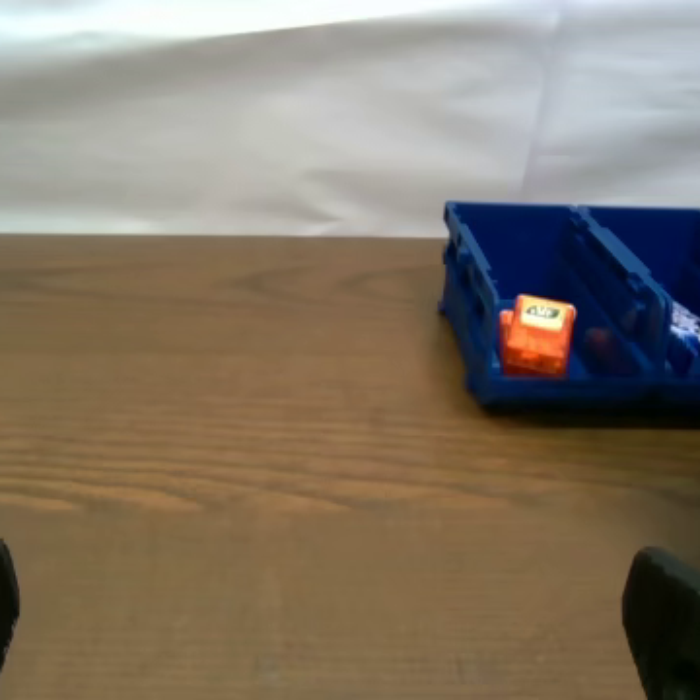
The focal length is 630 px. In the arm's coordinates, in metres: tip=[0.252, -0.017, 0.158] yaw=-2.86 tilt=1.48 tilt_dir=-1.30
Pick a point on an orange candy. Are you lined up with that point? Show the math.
Orange candy: at (539, 335)
Where the gripper would land if it went straight down: below the picture
Gap right in the picture ≈ 0.130 m
Gap up in the picture ≈ 0.281 m
Picture right, in the arm's axes = (cos(yaw), sin(yaw)) = (cos(-2.86), sin(-2.86)) = (-0.961, -0.278)
Picture up, in the arm's axes = (-sin(yaw), cos(yaw)) = (0.278, -0.961)
Move = gap right * picture right + gap up * picture up = 0.130 * (-0.961, -0.278) + 0.281 * (0.278, -0.961) = (-0.047, -0.306) m
Target = tip + move = (0.252, -0.017) + (-0.047, -0.306) = (0.205, -0.323) m
Length of the move = sqrt((-0.047)^2 + (-0.306)^2) = 0.310 m
Lined up (within 0.02 m)? 0.310 >= 0.02, so no
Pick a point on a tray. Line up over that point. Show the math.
Tray: at (613, 385)
Where the gripper would land if it went straight down: below the picture
Gap right in the picture ≈ 0.167 m
Gap up in the picture ≈ 0.246 m
Picture right, in the arm's axes = (cos(yaw), sin(yaw)) = (cos(-2.86), sin(-2.86)) = (-0.961, -0.278)
Picture up, in the arm's axes = (-sin(yaw), cos(yaw)) = (0.278, -0.961)
Move = gap right * picture right + gap up * picture up = 0.167 * (-0.961, -0.278) + 0.246 * (0.278, -0.961) = (-0.092, -0.283) m
Target = tip + move = (0.252, -0.017) + (-0.092, -0.283) = (0.160, -0.300) m
Length of the move = sqrt((-0.092)^2 + (-0.283)^2) = 0.298 m
Lined up to begin with (within 0.02 m)? 0.298 >= 0.02, so no
